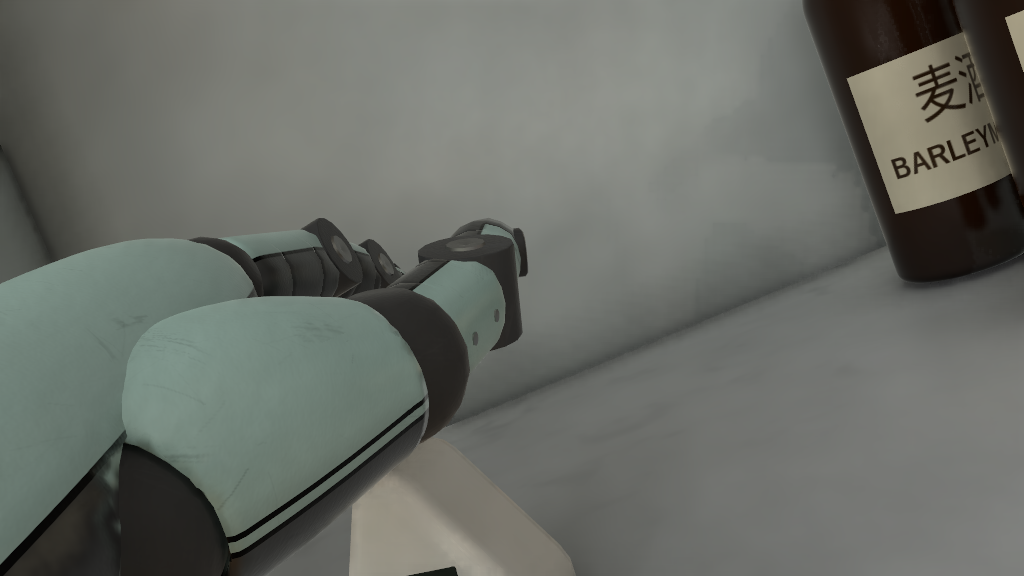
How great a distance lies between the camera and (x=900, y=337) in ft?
1.24

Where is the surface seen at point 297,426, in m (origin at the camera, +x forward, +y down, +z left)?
(0.094, 0.015, 0.023)

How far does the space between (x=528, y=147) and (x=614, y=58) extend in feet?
0.25

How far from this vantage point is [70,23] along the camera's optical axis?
529 millimetres

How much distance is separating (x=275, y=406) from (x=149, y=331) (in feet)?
0.05

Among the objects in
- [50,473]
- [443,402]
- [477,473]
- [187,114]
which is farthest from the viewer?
[187,114]

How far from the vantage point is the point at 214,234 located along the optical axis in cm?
54.3

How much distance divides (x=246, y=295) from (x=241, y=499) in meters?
0.04

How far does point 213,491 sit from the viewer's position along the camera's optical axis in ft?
0.28

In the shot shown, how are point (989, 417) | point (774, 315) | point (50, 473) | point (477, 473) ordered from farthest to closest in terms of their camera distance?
point (774, 315) > point (989, 417) > point (477, 473) > point (50, 473)

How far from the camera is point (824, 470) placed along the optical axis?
278mm

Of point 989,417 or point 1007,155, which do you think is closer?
point 989,417

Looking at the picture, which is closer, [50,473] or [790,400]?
[50,473]

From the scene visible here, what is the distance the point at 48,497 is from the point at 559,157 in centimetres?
49.9

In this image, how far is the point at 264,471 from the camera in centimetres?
9.0

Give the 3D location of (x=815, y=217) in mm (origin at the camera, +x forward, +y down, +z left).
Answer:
(569, -45, -193)

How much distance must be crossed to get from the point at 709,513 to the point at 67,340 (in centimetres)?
23.1

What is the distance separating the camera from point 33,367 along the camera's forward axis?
0.08 metres

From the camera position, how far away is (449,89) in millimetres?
547

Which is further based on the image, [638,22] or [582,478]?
[638,22]

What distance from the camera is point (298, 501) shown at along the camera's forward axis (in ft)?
0.31

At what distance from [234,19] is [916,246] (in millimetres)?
403

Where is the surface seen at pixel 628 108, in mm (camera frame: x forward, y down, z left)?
(556, -112, -73)
